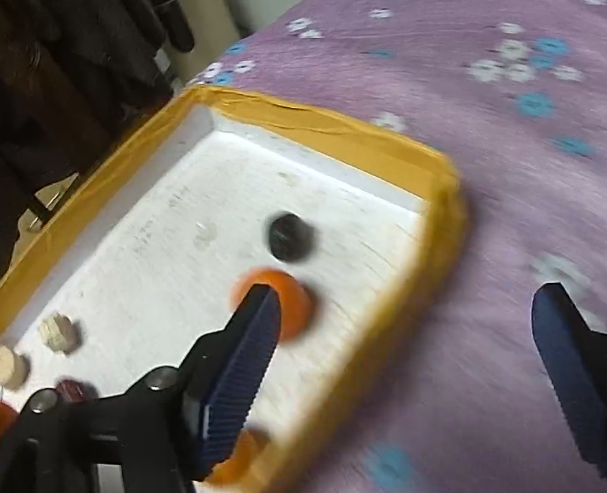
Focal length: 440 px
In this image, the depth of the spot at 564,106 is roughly 0.220 m.
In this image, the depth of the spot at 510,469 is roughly 0.136 m.
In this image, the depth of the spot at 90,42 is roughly 0.809 m.
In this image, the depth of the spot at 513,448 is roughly 0.140 m.
